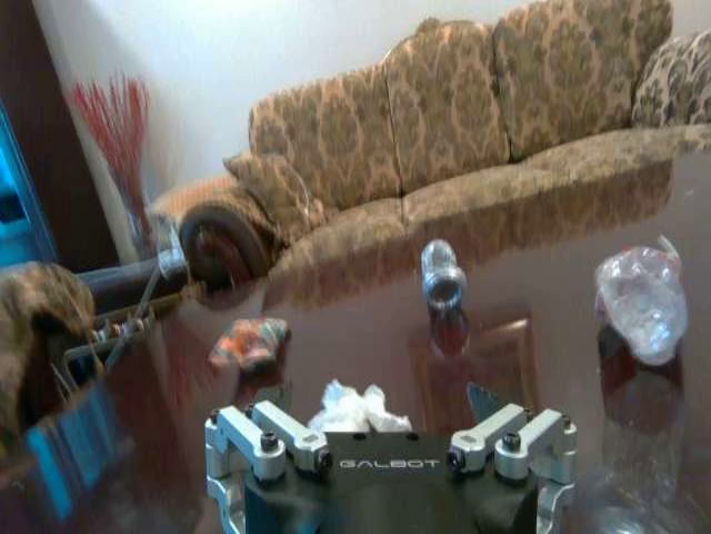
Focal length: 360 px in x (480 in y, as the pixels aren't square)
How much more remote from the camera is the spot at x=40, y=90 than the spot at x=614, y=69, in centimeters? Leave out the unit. 43
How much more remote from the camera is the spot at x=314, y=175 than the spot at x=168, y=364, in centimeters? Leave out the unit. 122
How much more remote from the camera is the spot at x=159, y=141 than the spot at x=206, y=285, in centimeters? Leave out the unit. 78
